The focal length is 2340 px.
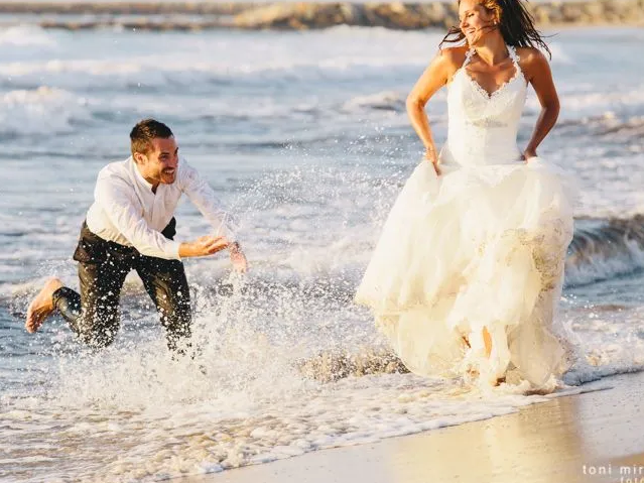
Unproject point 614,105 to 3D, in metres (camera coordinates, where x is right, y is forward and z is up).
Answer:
(6.09, 48.71, 2.83)

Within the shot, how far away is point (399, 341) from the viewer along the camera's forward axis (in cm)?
1300

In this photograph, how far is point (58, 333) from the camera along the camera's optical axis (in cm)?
1692

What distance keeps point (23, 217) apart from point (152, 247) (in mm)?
11890

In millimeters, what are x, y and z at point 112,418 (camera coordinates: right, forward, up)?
(-1135, 12638, -960)

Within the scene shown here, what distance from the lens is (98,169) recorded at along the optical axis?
30.7 m

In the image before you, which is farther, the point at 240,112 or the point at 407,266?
the point at 240,112

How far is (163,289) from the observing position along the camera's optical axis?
43.5 feet

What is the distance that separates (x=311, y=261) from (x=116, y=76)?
3591cm

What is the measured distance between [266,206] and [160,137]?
37.5 feet

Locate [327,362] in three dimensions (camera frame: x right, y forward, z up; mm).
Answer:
(31, 14581, -755)

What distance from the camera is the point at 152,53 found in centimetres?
6989

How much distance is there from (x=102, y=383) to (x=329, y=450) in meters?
3.11

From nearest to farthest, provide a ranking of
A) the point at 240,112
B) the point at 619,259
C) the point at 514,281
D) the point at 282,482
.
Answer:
the point at 282,482 → the point at 514,281 → the point at 619,259 → the point at 240,112

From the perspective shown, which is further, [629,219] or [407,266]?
[629,219]

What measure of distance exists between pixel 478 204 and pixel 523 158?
63 cm

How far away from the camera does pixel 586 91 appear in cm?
5587

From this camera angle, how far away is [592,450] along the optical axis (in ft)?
33.5

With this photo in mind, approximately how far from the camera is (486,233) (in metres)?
12.1

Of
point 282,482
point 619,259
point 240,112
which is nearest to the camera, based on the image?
point 282,482

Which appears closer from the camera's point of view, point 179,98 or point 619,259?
point 619,259

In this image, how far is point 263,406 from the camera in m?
12.8

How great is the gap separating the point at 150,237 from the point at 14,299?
6302 millimetres
